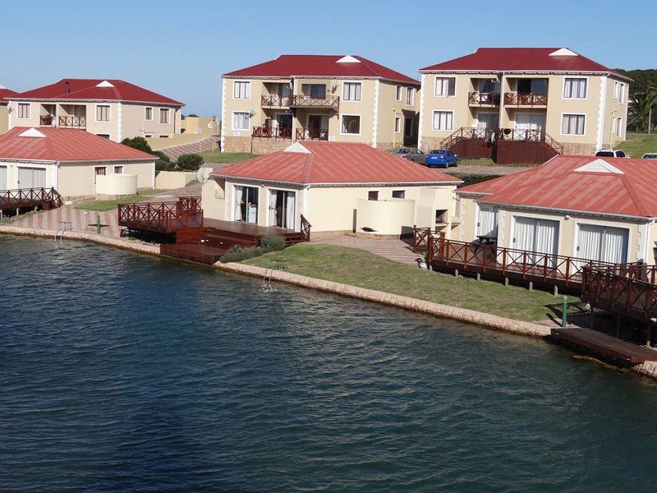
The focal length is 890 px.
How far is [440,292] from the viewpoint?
36.8m

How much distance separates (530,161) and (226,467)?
52475 millimetres

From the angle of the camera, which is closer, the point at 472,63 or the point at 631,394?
the point at 631,394

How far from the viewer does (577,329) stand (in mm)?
30953

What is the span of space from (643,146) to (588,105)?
9.11 m

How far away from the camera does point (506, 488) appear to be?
65.7 feet

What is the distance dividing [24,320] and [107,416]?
1138 cm

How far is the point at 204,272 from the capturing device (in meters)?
43.6

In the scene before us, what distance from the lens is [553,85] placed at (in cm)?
6981

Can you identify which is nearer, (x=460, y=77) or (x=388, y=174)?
(x=388, y=174)

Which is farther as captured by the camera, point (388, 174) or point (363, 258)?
point (388, 174)

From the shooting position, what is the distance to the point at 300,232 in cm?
4759

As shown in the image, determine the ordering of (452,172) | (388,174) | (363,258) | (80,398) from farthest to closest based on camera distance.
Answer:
1. (452,172)
2. (388,174)
3. (363,258)
4. (80,398)

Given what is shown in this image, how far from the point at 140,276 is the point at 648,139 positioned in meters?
54.3

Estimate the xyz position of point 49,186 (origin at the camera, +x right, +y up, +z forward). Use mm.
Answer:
(-19256, 4112, 61500)

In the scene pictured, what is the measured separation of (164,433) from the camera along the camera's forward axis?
22.3 metres

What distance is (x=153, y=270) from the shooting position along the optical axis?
43.6m

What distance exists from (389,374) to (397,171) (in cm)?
2714

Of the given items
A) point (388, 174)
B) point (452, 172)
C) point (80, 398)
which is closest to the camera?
point (80, 398)

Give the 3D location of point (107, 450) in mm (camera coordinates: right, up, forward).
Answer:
(-5231, -4841, 21125)

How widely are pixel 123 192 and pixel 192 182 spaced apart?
7.54 meters

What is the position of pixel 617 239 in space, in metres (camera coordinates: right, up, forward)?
(11.49, 0.28, 35.44)

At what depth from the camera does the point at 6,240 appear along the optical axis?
51.8 metres
